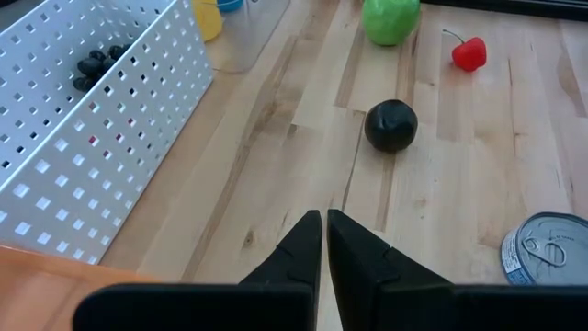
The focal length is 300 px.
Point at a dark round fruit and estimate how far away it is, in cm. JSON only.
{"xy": [390, 119], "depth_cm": 31.1}
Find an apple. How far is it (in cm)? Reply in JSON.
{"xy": [389, 15], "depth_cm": 40.2}
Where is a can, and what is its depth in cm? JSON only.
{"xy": [544, 252], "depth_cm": 24.9}
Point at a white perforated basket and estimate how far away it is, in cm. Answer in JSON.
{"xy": [86, 142], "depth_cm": 23.9}
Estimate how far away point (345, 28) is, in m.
0.477
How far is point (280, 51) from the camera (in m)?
0.448
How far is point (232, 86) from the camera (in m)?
0.410
